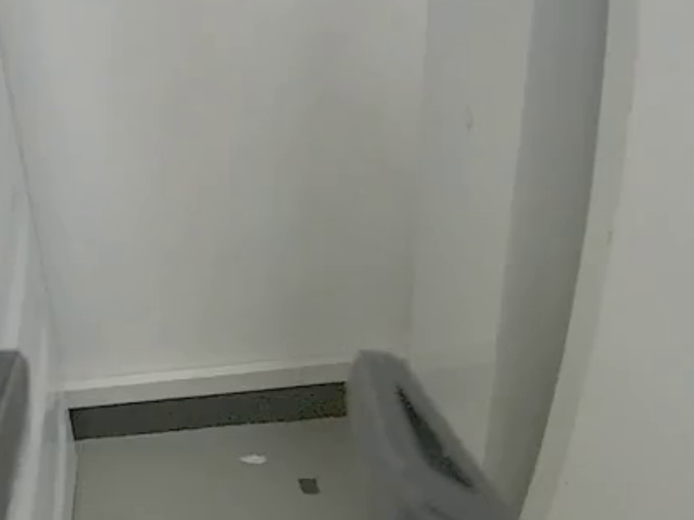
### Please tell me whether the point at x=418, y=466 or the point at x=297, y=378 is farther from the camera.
point at x=297, y=378

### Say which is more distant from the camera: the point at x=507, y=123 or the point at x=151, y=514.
point at x=151, y=514

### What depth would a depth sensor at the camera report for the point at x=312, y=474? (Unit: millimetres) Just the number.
775

